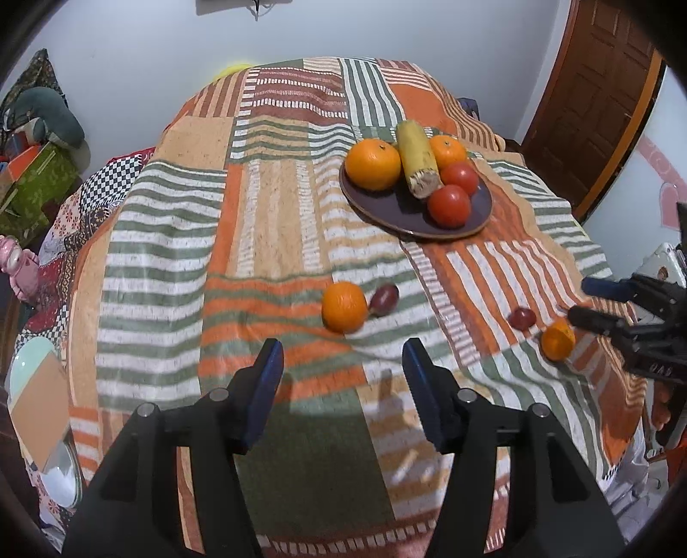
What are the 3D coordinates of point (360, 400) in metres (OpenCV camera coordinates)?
(0.011, 0.081, 0.160)

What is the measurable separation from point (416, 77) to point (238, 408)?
28.81 inches

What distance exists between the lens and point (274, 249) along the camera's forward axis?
245mm

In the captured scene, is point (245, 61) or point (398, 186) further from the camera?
point (245, 61)

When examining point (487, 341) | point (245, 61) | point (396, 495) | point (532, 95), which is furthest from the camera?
point (532, 95)

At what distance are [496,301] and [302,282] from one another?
176 millimetres

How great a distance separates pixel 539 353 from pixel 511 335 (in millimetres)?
34

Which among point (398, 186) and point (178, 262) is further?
point (398, 186)

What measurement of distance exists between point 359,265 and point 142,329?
207mm

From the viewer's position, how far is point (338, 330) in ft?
0.634

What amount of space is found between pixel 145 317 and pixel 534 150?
245.3 cm

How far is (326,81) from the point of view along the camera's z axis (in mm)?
422

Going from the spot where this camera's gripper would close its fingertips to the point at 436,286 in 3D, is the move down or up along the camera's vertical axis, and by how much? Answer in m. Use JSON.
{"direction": "up", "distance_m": 0.026}

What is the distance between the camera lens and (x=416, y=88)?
0.482 metres

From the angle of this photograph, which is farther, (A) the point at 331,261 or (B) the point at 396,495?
(A) the point at 331,261

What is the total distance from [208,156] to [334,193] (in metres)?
0.194

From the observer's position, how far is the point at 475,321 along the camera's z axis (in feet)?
0.655

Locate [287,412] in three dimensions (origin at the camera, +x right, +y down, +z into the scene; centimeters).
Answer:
(-3.8, 9.0, 15.5)

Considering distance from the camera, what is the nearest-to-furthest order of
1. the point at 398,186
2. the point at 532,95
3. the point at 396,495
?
the point at 396,495
the point at 398,186
the point at 532,95

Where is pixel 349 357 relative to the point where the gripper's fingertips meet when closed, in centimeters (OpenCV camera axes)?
(0.4, 2.0, 4.4)

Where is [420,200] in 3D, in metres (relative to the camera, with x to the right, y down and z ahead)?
(0.089, -0.090, 0.293)

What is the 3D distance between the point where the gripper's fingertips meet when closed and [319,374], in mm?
54

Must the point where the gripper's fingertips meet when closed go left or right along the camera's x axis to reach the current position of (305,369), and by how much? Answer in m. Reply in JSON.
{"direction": "left", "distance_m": 0.027}

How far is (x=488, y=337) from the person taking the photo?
190 millimetres

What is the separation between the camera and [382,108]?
0.419m

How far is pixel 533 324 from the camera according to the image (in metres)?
0.189

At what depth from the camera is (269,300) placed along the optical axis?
0.695 ft
